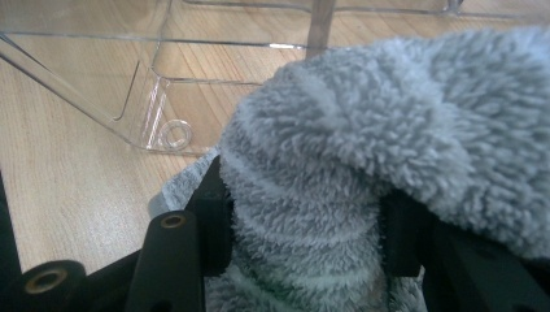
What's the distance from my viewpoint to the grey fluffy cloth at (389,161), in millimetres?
Approximately 60 mm.

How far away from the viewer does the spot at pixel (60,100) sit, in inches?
6.1 in, roughly.

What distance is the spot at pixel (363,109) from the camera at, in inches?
Its depth is about 2.5 in.

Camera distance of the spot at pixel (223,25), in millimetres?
168 mm from the camera.

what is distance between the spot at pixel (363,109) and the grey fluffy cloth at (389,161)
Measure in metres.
approx 0.013 m

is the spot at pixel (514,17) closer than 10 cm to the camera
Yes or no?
no

